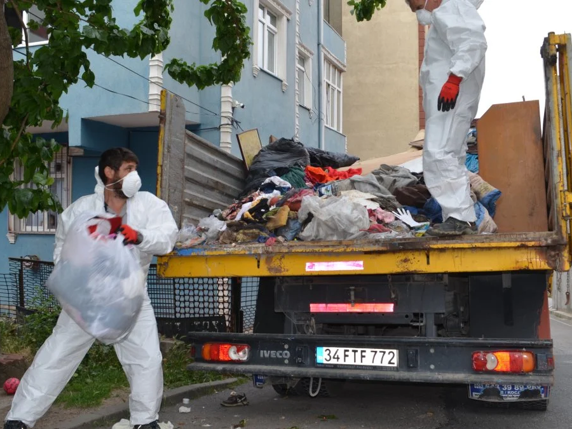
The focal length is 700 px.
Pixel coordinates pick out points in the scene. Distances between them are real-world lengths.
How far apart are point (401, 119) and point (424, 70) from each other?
21.7m

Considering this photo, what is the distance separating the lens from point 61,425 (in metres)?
4.63

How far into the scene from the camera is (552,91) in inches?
171

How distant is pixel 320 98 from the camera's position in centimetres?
1844

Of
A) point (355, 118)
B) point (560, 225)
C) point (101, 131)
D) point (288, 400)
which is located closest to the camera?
point (560, 225)

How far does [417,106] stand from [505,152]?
71.8 ft

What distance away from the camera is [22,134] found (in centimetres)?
480

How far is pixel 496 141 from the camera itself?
5609mm

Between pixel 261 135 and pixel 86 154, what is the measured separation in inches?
142

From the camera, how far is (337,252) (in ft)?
14.2

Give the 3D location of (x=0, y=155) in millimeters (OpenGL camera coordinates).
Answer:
(-1896, 392, -4628)

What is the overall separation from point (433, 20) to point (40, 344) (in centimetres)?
462

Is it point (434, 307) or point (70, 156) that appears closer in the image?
point (434, 307)

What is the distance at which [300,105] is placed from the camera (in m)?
16.7

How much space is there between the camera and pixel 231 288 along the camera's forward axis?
6451 mm

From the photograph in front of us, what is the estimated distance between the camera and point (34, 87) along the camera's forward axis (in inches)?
183

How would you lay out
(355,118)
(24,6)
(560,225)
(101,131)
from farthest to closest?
(355,118), (101,131), (24,6), (560,225)

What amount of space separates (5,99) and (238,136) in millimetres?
2933

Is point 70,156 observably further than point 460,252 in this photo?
Yes

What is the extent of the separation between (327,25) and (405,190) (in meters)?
14.5

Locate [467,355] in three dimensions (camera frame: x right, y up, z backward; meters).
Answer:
(1.07, -0.83, -4.12)

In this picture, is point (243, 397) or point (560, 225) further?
point (243, 397)

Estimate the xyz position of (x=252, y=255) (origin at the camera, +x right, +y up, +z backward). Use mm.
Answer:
(-216, -267, -4523)
